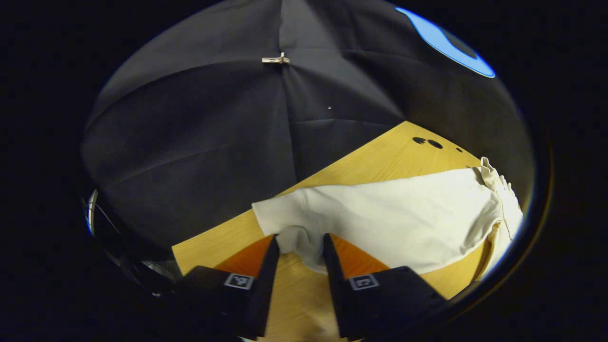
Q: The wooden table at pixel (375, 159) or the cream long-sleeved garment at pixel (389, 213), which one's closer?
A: The cream long-sleeved garment.
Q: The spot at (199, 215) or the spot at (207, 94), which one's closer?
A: The spot at (207, 94).
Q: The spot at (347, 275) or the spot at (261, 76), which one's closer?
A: The spot at (347, 275).
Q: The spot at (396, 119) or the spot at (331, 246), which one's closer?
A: The spot at (331, 246).
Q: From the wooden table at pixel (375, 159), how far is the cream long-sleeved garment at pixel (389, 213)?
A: 14.8cm.
